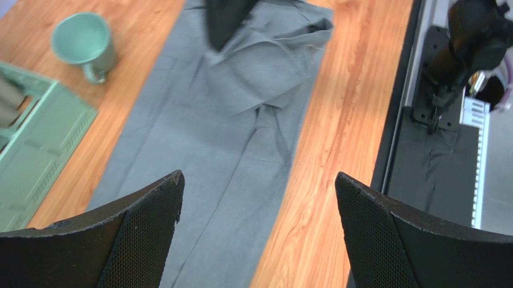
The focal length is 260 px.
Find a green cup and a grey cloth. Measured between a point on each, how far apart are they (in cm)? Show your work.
Green cup: pixel (82, 47), depth ≈ 42.8 cm
Grey cloth: pixel (213, 126), depth ≈ 39.4 cm
Offset across the image ≈ 26.2 cm
Depth offset = 42.8 − 39.4 = 3.4 cm
Total distance = √(offset across the image² + depth offset²) = √(26.2² + 3.4²) = 26.4 cm
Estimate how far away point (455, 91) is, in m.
0.405
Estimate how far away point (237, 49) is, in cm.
24.5
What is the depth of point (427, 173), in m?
0.378
